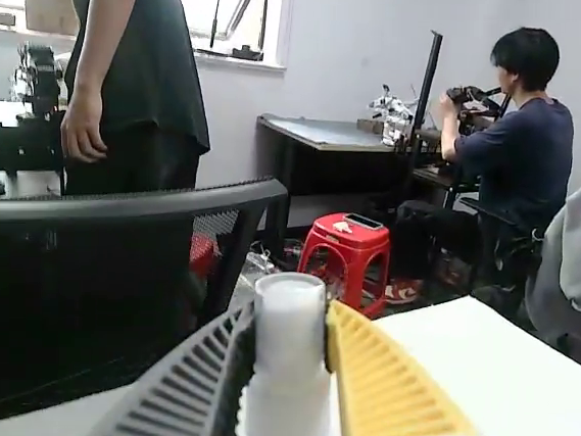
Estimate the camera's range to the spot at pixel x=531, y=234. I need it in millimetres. About 1527 mm.
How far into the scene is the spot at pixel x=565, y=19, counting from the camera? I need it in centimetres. About 224.8 cm.
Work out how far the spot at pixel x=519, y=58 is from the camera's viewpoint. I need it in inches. About 66.7 in.
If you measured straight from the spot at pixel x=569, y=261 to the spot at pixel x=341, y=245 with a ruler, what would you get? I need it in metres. About 0.711 m.
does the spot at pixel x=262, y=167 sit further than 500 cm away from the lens No.
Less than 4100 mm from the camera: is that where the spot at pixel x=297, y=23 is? Yes.
